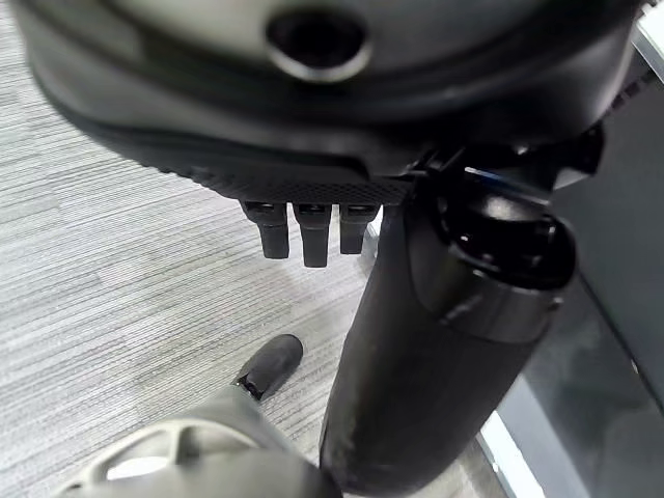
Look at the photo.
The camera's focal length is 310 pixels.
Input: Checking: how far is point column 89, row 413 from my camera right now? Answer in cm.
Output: I'd estimate 49.4 cm.
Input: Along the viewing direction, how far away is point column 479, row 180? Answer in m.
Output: Maybe 0.065 m.
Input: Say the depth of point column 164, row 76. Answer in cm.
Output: Point column 164, row 76 sits about 4.9 cm away.
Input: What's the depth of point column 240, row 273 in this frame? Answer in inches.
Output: Close to 24.1 in.
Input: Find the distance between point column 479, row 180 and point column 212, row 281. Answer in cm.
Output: Best guess: 60.5 cm.
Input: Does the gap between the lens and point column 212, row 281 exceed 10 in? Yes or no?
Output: yes
